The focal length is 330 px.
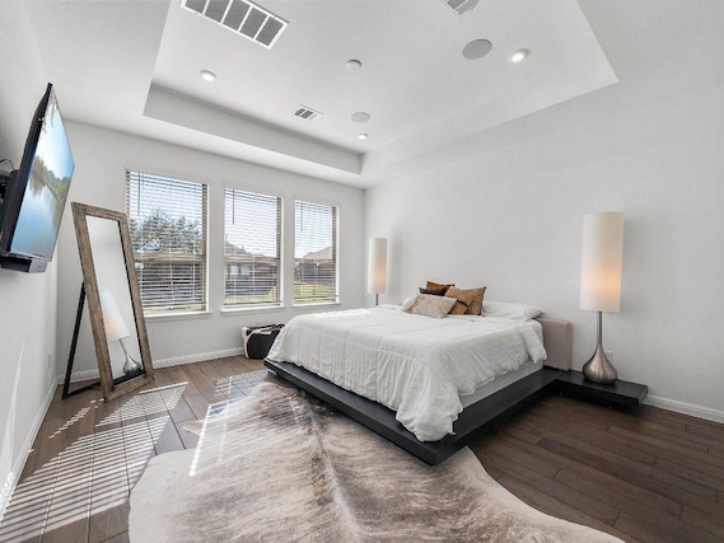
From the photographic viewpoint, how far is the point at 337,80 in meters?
3.12

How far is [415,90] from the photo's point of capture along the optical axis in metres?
3.28

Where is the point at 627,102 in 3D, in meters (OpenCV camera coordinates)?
(2.43, -1.54, 3.03)

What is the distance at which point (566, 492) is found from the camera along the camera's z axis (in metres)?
1.79

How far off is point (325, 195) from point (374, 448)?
13.6ft

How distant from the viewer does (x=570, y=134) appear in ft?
11.6

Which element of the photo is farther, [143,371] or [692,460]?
[143,371]

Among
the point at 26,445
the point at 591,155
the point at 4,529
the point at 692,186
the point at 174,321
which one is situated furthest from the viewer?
the point at 174,321

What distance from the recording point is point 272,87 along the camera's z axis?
10.6ft

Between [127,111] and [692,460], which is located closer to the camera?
[692,460]

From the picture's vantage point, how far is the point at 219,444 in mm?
2249

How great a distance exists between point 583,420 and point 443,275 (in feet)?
8.01

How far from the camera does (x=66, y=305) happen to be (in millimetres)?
3410

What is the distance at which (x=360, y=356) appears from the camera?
8.62ft

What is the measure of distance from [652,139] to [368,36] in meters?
2.71

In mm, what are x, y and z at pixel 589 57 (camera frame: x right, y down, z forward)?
(1840, -1726, 2680)

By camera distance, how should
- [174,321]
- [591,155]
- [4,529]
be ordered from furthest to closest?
[174,321] → [591,155] → [4,529]

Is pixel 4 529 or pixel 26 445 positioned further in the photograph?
pixel 26 445

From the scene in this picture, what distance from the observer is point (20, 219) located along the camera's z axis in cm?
129

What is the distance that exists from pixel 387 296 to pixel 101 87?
14.2ft

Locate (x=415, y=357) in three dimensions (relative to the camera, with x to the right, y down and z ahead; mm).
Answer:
(367, 596, 2278)

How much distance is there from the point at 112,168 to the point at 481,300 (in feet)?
14.3

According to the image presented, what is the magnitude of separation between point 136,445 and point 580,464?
2885 millimetres
